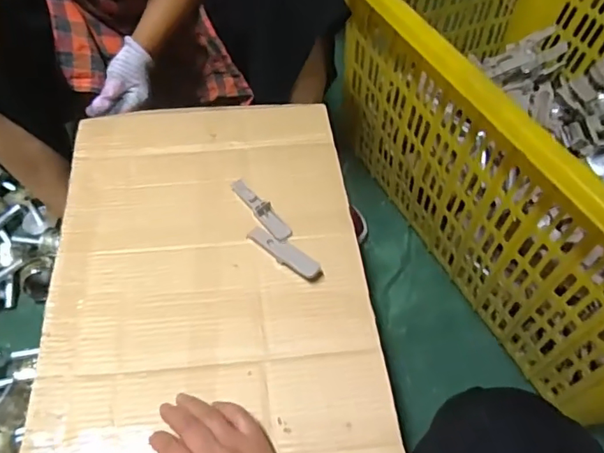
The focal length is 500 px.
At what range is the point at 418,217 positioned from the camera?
928 millimetres

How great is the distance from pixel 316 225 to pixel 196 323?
0.605 feet

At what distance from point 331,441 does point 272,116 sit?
0.436 m

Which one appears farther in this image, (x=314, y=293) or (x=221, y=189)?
(x=221, y=189)

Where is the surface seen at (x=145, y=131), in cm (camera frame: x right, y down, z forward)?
(-21.6, -13.0, 68.1)

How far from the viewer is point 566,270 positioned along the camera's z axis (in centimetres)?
63.1

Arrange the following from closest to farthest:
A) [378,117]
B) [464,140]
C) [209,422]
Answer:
[209,422], [464,140], [378,117]

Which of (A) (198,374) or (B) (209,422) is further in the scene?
(A) (198,374)

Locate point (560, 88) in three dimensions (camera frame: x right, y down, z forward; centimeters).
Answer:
(56.1, -30.1, 113.9)

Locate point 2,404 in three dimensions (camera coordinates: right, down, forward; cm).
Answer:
(-39.9, 23.7, 64.6)

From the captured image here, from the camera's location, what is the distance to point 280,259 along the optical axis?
0.566 metres

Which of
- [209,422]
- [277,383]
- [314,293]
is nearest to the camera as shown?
[209,422]

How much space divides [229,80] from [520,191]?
0.487 metres

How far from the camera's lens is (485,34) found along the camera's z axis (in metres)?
1.144

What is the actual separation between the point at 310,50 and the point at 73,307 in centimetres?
47.0

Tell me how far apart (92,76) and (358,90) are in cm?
46.5

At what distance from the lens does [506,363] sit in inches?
32.32

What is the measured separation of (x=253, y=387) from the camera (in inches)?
19.29

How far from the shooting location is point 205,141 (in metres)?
0.673

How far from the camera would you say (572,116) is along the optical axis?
1068mm

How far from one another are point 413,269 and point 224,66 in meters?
0.483

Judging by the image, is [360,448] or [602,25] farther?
[602,25]

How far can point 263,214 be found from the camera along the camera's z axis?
1.971 feet
